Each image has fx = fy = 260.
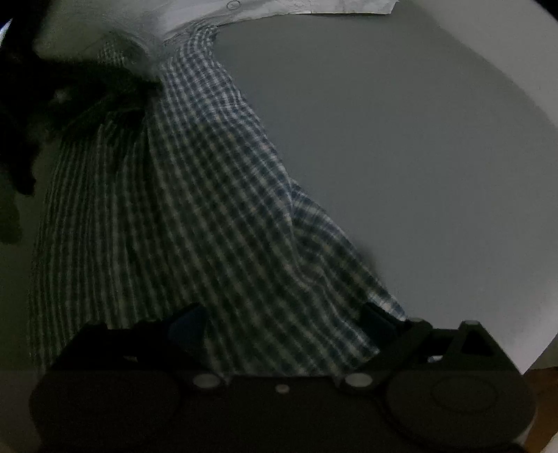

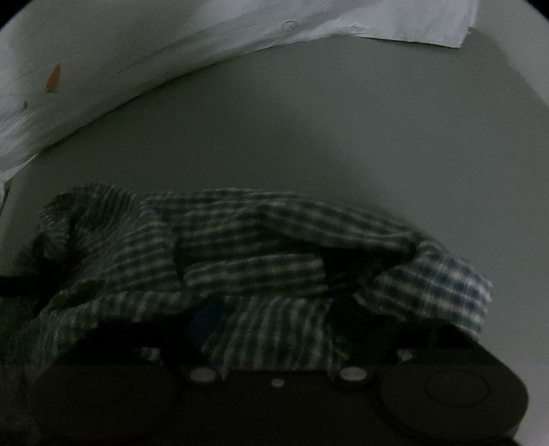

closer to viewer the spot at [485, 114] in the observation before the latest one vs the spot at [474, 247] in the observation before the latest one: the spot at [474, 247] in the observation before the latest one
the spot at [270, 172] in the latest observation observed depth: 10.3 inches
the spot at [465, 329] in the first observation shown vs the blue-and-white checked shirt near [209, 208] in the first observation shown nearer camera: the spot at [465, 329] in the first observation shown
